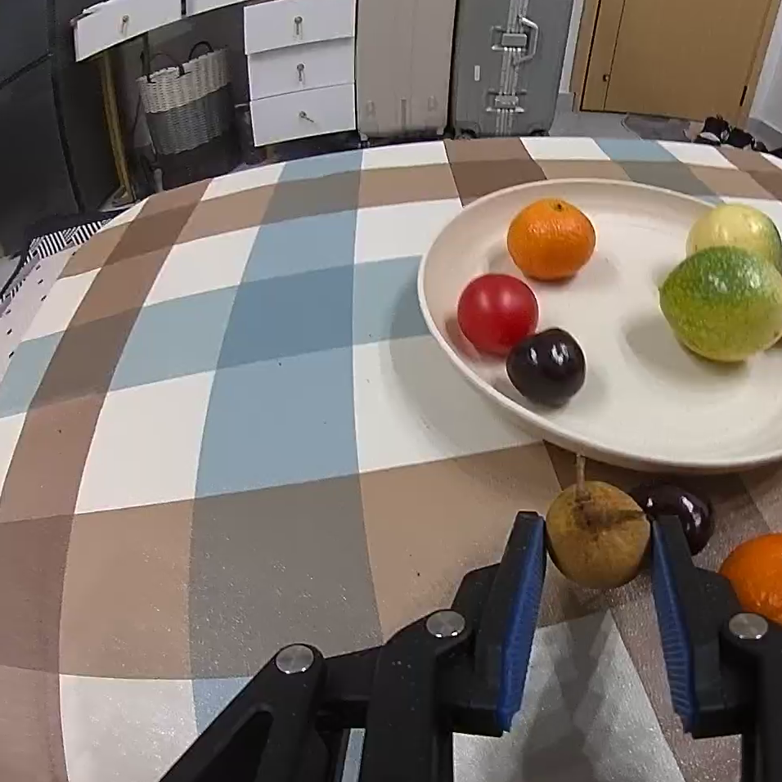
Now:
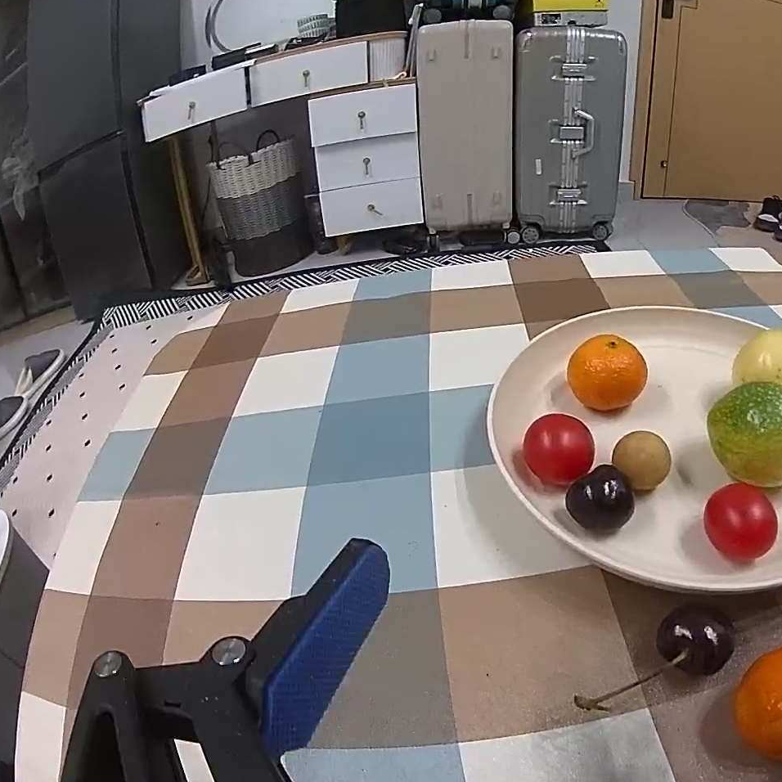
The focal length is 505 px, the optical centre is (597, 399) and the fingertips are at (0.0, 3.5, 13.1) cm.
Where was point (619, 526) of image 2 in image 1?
[568, 397]
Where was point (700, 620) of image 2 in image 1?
[676, 490]
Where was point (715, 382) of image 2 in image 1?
[666, 258]
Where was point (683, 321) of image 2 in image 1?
[633, 197]
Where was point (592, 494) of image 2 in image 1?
[538, 359]
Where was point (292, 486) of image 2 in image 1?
[201, 371]
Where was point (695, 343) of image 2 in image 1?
[645, 219]
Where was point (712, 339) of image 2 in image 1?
[663, 216]
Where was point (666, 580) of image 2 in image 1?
[626, 453]
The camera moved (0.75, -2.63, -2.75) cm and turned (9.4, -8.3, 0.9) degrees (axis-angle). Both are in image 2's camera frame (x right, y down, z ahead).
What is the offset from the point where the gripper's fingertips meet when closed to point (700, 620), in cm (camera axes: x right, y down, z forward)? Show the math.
Match in image 1: (676, 490)
Lens distortion: too large to triangulate
Depth by eye ≈ 18.2 cm
Right of the camera ≈ 4.0 cm
Down from the camera ≈ 8.7 cm
From the fingertips = (right, down, depth) - fingertips = (4.0, 8.7, 18.2) - (0.0, 3.5, 13.1) = (4.0, 5.2, 5.1) cm
Between the fingers? no
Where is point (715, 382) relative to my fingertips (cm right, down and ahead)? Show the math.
Match in image 1: (666, 258)
Lens distortion: too large to triangulate
Depth by eye ≈ 32.8 cm
Right of the camera ≈ 7.8 cm
Down from the camera ≈ -1.2 cm
From the fingertips = (right, down, depth) - fingertips = (7.8, -1.2, 32.8) - (0.0, 3.5, 13.1) = (7.8, -4.7, 19.7) cm
Between the fingers? no
